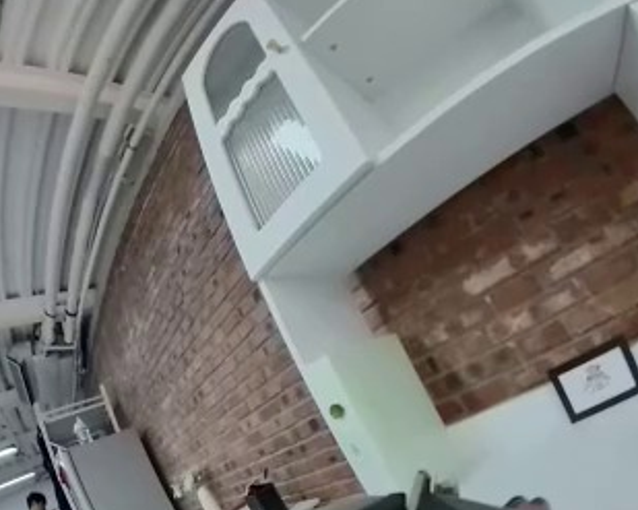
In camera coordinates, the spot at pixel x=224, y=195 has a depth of 66cm.
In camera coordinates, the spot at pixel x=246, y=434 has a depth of 116cm.
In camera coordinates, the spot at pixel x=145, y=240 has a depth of 181cm.
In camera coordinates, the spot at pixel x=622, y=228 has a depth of 43cm.
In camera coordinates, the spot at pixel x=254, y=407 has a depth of 112cm.
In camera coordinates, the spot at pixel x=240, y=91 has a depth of 66cm.
